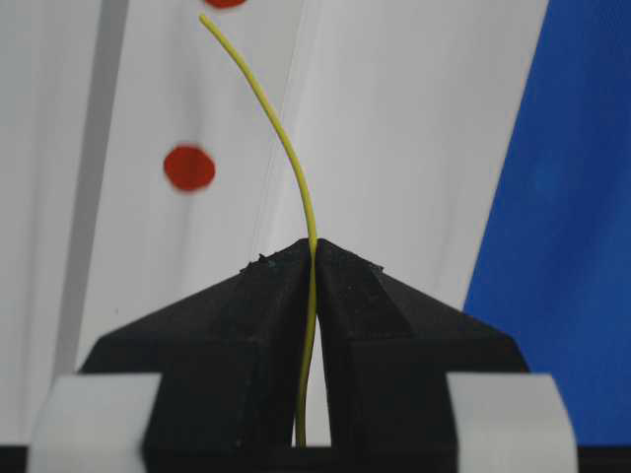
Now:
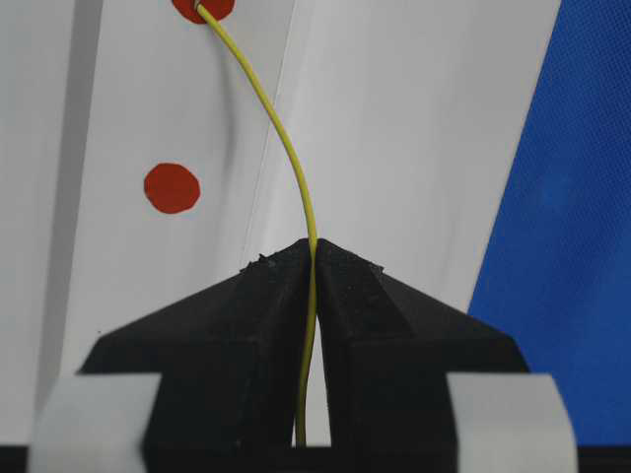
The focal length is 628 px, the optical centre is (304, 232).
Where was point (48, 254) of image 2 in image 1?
[67, 239]
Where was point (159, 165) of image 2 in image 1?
[178, 146]
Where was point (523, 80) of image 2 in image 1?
[516, 77]
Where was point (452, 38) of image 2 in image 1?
[450, 37]
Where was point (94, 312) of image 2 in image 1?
[111, 290]
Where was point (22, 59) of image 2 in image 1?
[50, 51]
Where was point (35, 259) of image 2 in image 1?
[55, 243]
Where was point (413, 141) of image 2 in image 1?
[414, 134]
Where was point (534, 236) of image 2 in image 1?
[530, 227]
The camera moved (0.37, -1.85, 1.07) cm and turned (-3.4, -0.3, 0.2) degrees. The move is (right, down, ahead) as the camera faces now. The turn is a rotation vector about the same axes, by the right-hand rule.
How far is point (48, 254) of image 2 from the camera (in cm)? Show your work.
Match in image 1: (67, 239)
Lens distortion: small
Corrected for the turn = (67, 239) rotated by (3.4, 0.3, -0.2) degrees = (70, 203)
Parallax in y = 203 - 254 = -51 px
Pixels from centre = 203 - 232 = -29 px
Depth = (focal length × move down - pixels from centre × move ahead) / parallax = (628 × (-1.85) - (-29) × 1.07) / (-51) = (-1161.8 - (-31.03)) / (-51) = -1130.77 / (-51) = 22.2 cm
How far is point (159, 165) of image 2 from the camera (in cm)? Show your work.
Match in image 1: (178, 146)
Lens distortion: small
Corrected for the turn = (178, 146) rotated by (3.4, 0.3, -0.2) degrees = (180, 108)
Parallax in y = 108 - 165 = -57 px
Pixels from centre = 108 - 232 = -124 px
Depth = (focal length × move down - pixels from centre × move ahead) / parallax = (628 × (-1.85) - (-124) × 1.07) / (-57) = (-1161.8 - (-132.68)) / (-57) = -1029.12 / (-57) = 18.1 cm
